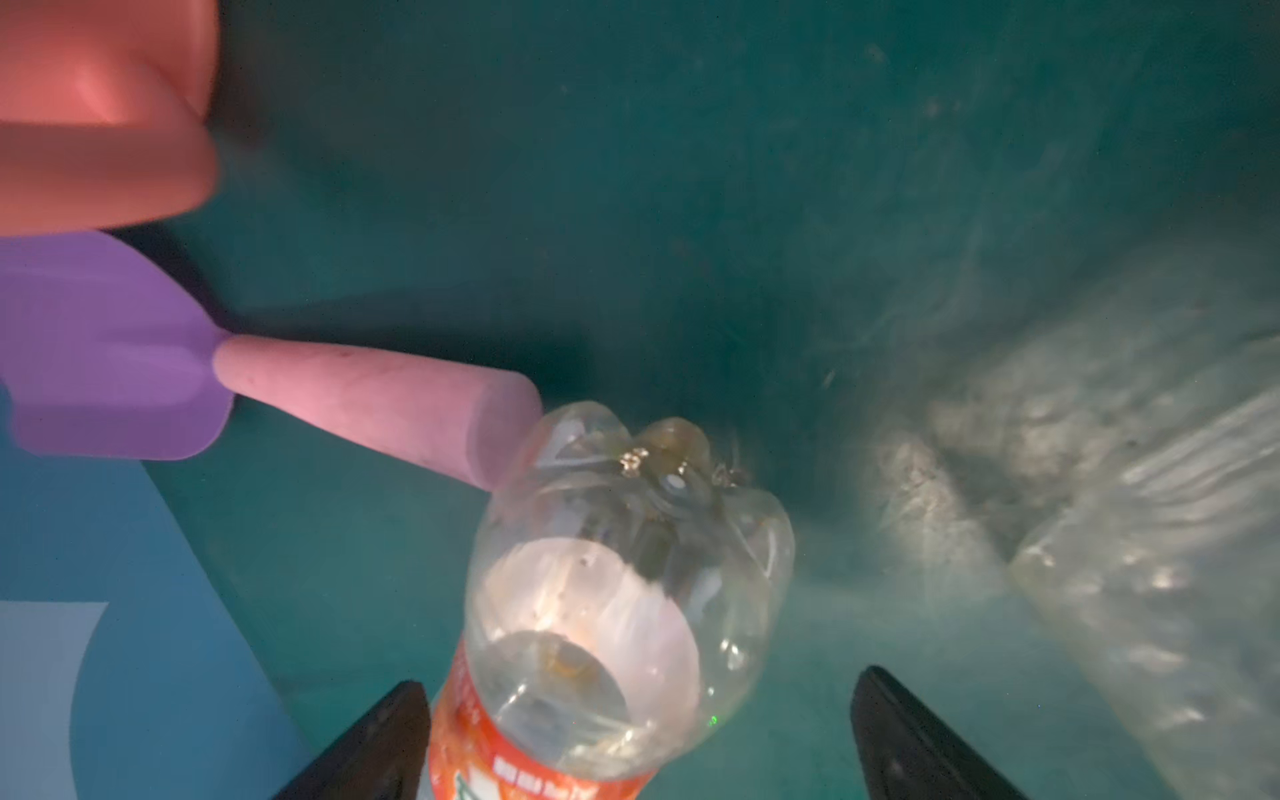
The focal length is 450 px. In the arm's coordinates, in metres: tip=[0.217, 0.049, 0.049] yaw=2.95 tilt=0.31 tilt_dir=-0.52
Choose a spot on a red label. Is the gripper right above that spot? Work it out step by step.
Red label: pixel (477, 765)
Where the gripper would land: (670, 574)
Error right in the picture ≈ -0.026 m
Error up in the picture ≈ -0.006 m
Picture right, in the arm's axes = (cos(yaw), sin(yaw)) = (cos(2.95), sin(2.95)) = (-0.982, 0.190)
Picture up, in the arm's axes = (-sin(yaw), cos(yaw)) = (-0.190, -0.982)
Move = error right × picture right + error up × picture up = -0.026 × (-0.982, 0.190) + (-0.006) × (-0.190, -0.982) = (0.027, 0.001) m
Target = tip + move = (0.217, 0.049) + (0.027, 0.001) = (0.244, 0.050) m
Length of the move = √(0.027² + 0.001²) = 0.027 m
Lined up (within 0.02 m)? 0.027 ≥ 0.02, so no
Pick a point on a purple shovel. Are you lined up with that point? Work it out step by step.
Purple shovel: pixel (122, 371)
Where the gripper would land: (670, 574)
Error right in the picture ≈ -0.189 m
Error up in the picture ≈ 0.049 m
Picture right, in the arm's axes = (cos(yaw), sin(yaw)) = (cos(2.95), sin(2.95)) = (-0.982, 0.190)
Picture up, in the arm's axes = (-sin(yaw), cos(yaw)) = (-0.190, -0.982)
Move = error right × picture right + error up × picture up = -0.189 × (-0.982, 0.190) + 0.049 × (-0.190, -0.982) = (0.176, -0.084) m
Target = tip + move = (0.217, 0.049) + (0.176, -0.084) = (0.393, -0.035) m
Length of the move = √(0.176² + (-0.084)²) = 0.195 m
Lined up (within 0.02 m)? 0.195 ≥ 0.02, so no
